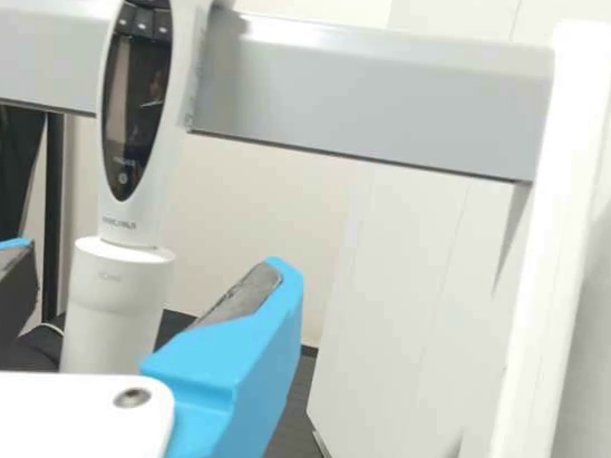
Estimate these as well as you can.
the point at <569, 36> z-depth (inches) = 7
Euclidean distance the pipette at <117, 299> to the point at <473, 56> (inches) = 6
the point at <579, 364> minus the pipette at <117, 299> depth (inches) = 3
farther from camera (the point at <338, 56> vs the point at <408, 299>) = point at <408, 299>
